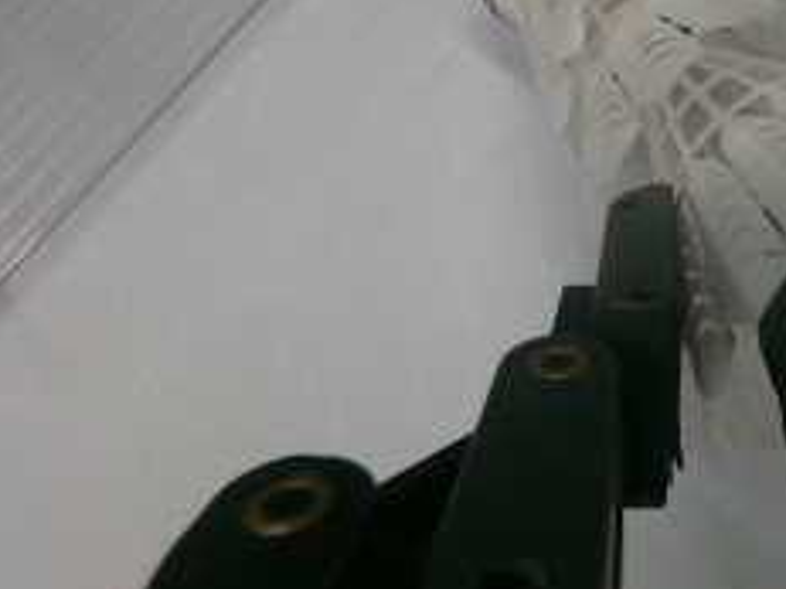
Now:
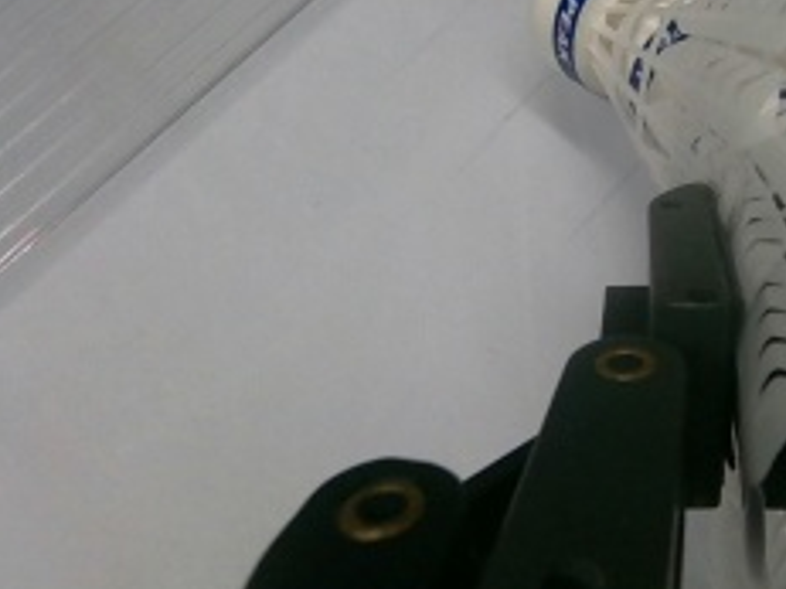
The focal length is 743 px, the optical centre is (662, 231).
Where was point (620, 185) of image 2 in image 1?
[535, 112]
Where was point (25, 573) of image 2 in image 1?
[77, 476]
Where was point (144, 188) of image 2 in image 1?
[149, 164]
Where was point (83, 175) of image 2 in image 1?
[99, 159]
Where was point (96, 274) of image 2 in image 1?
[115, 238]
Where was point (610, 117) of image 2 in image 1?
[526, 57]
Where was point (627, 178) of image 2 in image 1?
[540, 107]
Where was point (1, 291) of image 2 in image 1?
[41, 260]
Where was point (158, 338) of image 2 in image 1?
[167, 283]
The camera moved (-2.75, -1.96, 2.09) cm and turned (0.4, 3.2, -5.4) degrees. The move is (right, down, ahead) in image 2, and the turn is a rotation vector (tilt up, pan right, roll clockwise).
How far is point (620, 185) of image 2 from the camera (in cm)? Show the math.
Same point in image 1: (535, 112)
Lens distortion: small
With the camera's turn undone = (535, 112) rotated by (-0.4, -3.2, 5.4) degrees = (504, 103)
Shift in x = 504 - 620 = -116 px
Pixels from centre = 504 - 662 = -158 px
Depth = (focal length * move right - pixels from centre * move ahead) / shift = (743 * (-2.75) - (-158) * 2.09) / (-116) = (-2043.25 - (-330.22)) / (-116) = -1713.03 / (-116) = 14.8 cm
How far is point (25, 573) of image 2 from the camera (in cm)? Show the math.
Same point in image 1: (77, 476)
Lens distortion: small
With the camera's turn undone = (77, 476) rotated by (-0.4, -3.2, 5.4) degrees = (-17, 433)
Shift in y = 433 - 573 = -140 px
Pixels from centre = 433 - 231 = 202 px
Depth = (focal length * move down - pixels from centre * move ahead) / shift = (743 * (-1.96) - 202 * 2.09) / (-140) = (-1456.28 - 422.18) / (-140) = -1878.46 / (-140) = 13.4 cm
